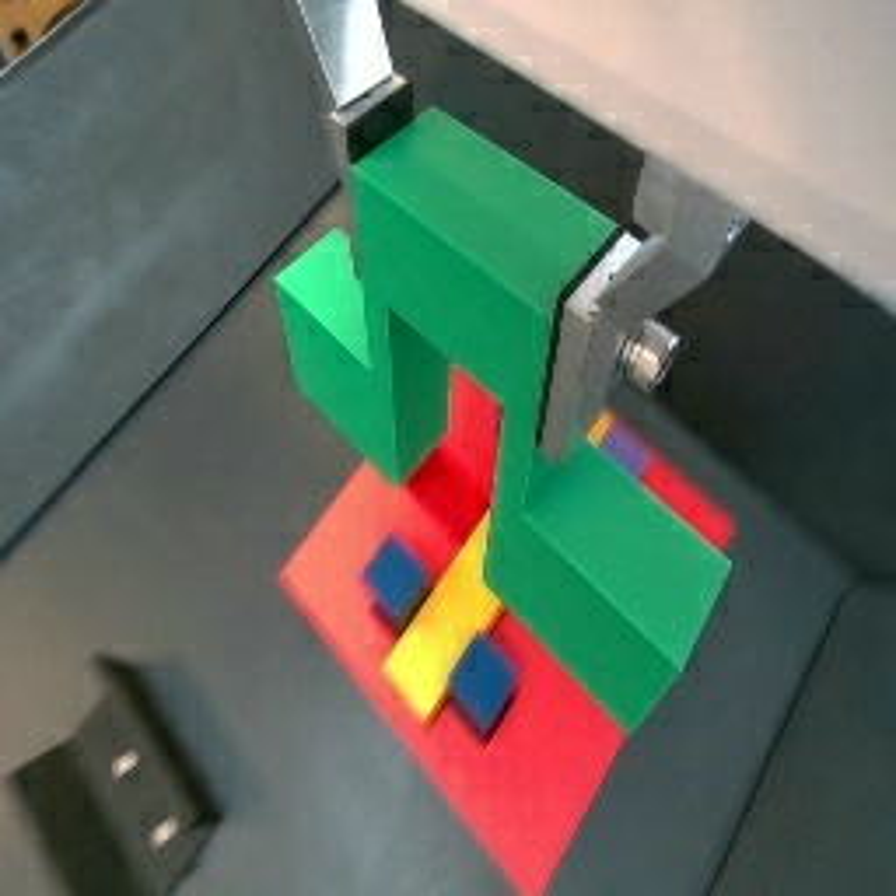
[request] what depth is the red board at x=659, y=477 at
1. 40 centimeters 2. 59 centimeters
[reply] 1
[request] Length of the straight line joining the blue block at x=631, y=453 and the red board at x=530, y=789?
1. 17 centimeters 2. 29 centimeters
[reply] 1
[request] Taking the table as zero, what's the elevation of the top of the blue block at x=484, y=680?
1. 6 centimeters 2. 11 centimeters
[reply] 2
